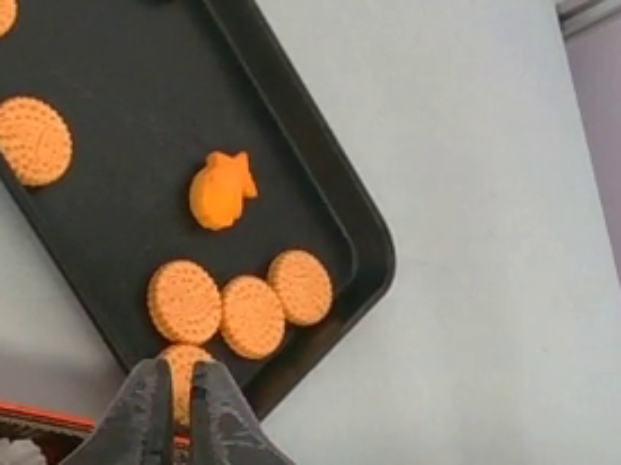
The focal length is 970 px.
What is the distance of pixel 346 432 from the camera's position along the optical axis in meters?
0.612

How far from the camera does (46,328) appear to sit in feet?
1.581

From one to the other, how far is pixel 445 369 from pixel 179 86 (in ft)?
0.905

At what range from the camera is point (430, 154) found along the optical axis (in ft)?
2.513

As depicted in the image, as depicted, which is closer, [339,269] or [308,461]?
[308,461]

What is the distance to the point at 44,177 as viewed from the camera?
1.620 feet

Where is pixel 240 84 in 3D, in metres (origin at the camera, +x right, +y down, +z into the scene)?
(-0.047, -0.096, 0.638)

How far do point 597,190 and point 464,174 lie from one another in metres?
0.202

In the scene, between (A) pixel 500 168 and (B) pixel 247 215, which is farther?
(A) pixel 500 168

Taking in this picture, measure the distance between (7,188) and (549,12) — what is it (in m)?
0.660

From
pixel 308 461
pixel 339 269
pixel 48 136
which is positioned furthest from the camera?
pixel 339 269

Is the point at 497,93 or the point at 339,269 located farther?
the point at 497,93

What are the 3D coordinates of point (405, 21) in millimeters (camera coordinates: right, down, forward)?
(73, -168, 796)

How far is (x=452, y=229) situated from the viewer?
0.756 m

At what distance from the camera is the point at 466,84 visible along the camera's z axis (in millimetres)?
830

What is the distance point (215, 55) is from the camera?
629mm

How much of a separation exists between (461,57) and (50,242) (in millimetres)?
468

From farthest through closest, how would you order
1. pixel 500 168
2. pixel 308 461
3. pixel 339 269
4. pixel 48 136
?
pixel 500 168 > pixel 339 269 > pixel 308 461 > pixel 48 136

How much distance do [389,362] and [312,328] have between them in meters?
0.077

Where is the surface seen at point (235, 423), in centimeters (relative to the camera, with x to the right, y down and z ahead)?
(-0.9, 2.3, 11.4)

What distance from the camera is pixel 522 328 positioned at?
2.570 feet

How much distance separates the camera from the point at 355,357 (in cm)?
63.8

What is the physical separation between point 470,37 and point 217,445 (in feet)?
2.597
